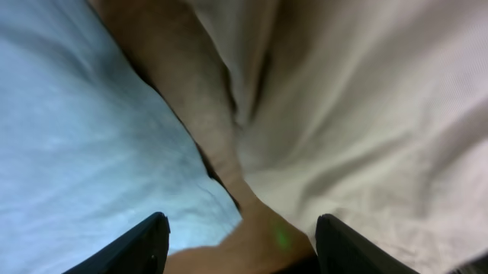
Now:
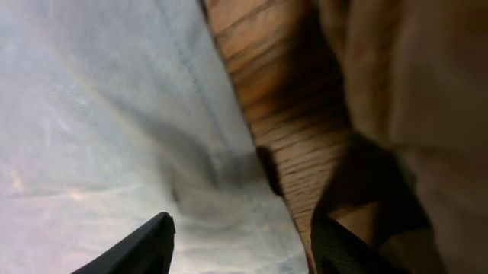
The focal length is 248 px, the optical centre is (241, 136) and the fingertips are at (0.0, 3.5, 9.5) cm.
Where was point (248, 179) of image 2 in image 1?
[119, 69]
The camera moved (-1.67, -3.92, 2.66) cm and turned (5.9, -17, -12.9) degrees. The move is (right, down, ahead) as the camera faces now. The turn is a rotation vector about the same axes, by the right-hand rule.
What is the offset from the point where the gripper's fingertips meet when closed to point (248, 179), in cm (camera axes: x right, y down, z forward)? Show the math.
Same point in image 1: (119, 69)
Lens distortion: small
With the camera's turn undone = (119, 69) rotated by (-5.9, 17, 12.9) degrees = (215, 85)
Shift in y = 85 - 179 = -94 px
Pixels from centre = 85 - 136 = -51 px
Depth = (focal length * move down - pixels from centre * move ahead) / shift = (248 * (-3.92) - (-51) * 2.66) / (-94) = (-972.16 - (-135.66)) / (-94) = -836.5 / (-94) = 8.9 cm
Right of the camera = (x - centre x) * depth / focal length = (248 - 241) * 8.9 / 248 = 0.3 cm
Down from the camera = (y - centre y) * depth / focal length = (179 - 136) * 8.9 / 248 = 1.5 cm
Offset = (right, down, depth) - fingertips = (0.3, 1.5, 8.9) - (0.0, 3.5, 9.5) = (0.3, -2.0, -0.6) cm
If I closed now, would that point be between the fingertips? no
